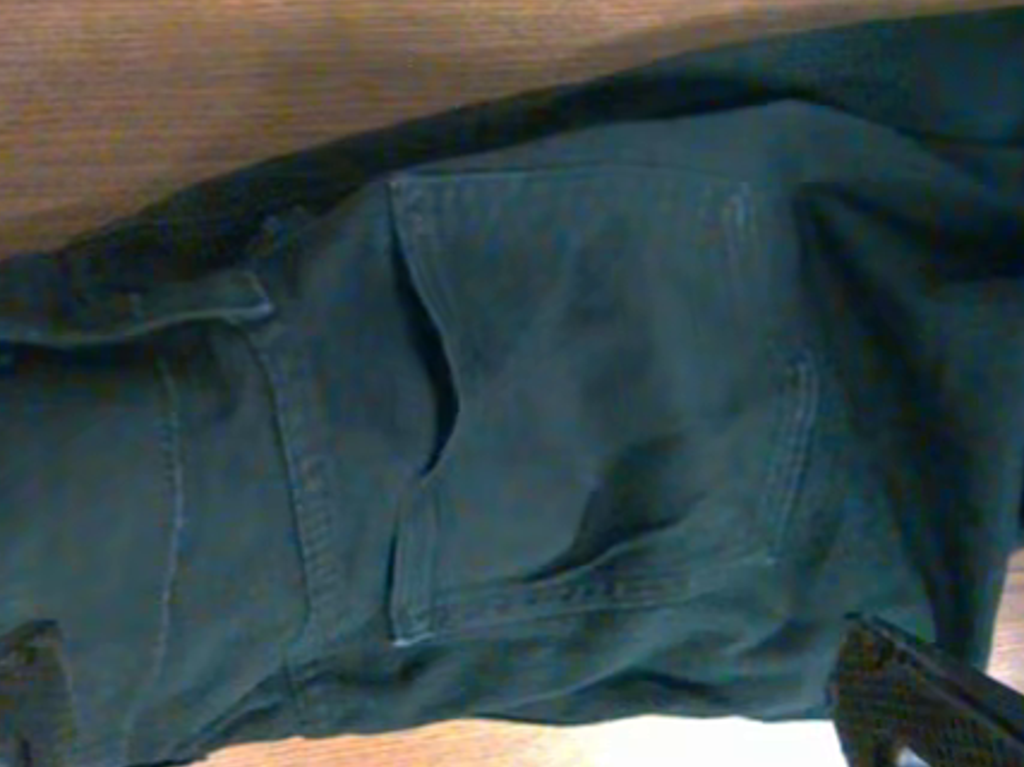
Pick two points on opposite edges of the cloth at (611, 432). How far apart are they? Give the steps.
Physical size ≈ 22.0 cm
Endpoints: (568, 87), (646, 713)
Size in pixels = √((646 − 568)² + (713 − 87)²) = 631 px
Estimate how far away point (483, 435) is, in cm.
22.6
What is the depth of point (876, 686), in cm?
8.6
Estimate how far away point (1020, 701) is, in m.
0.070
